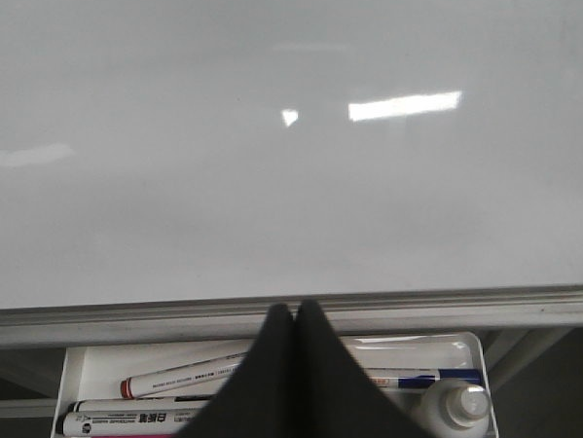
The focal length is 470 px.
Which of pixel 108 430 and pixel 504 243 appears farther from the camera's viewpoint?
pixel 108 430

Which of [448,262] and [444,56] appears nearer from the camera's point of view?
[444,56]

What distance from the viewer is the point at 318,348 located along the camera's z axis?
9.0 cm

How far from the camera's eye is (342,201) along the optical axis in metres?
0.20

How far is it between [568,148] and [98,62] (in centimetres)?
19.1

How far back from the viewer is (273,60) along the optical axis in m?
0.19

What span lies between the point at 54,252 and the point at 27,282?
0.02m

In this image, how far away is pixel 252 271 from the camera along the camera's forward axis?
215 mm

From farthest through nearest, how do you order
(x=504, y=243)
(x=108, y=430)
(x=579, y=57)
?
1. (x=108, y=430)
2. (x=504, y=243)
3. (x=579, y=57)

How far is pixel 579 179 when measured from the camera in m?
0.19

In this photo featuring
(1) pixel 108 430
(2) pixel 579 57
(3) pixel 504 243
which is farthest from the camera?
(1) pixel 108 430

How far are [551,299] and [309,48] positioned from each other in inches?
5.82

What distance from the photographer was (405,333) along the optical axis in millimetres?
219

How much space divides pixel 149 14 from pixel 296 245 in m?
0.11

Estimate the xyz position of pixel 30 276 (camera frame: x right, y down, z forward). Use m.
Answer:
(-0.121, 0.027, 0.225)

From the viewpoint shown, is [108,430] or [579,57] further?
[108,430]

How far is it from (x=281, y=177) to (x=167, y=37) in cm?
7.2

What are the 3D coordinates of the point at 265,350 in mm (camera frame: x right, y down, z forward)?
(-5, 24, 89)

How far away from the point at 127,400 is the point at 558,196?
1.040 feet

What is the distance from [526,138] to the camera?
0.19 m

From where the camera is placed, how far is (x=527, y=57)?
18.0cm

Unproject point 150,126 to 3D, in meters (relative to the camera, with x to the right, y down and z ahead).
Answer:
(-0.059, -0.039, 0.201)

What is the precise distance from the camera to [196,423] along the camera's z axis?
0.07 meters
